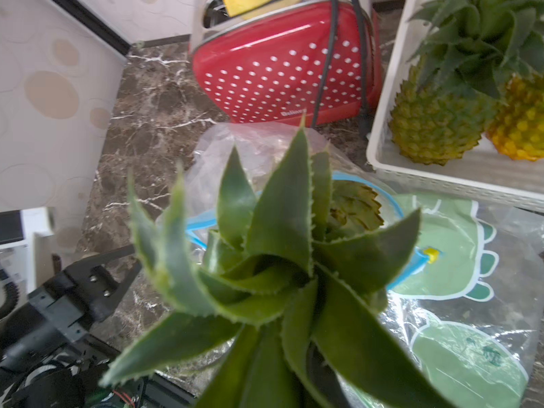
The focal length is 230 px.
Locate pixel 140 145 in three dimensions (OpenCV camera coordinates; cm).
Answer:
(-33.2, -13.9, 60.1)

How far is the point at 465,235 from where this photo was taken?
232mm

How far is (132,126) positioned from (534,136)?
2.533ft

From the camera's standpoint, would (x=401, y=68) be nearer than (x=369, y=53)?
No

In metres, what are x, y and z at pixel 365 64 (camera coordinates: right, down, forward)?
(0.114, -0.158, 0.271)

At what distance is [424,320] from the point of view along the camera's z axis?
289 mm

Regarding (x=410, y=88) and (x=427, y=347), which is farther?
(x=427, y=347)

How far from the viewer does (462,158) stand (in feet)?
1.020

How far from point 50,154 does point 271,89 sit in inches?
25.54

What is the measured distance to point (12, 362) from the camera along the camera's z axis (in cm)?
23.7

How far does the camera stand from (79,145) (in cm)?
67.9

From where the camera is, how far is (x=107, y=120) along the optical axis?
73.4 centimetres

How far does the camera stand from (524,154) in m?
0.259

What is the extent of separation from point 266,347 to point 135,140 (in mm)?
679

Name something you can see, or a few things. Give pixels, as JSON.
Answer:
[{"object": "crown", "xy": [276, 254]}, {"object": "white basket", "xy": [452, 169]}]

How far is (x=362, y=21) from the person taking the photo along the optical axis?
23.4cm

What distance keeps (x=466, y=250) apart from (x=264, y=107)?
324 millimetres

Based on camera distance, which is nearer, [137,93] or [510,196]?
[510,196]
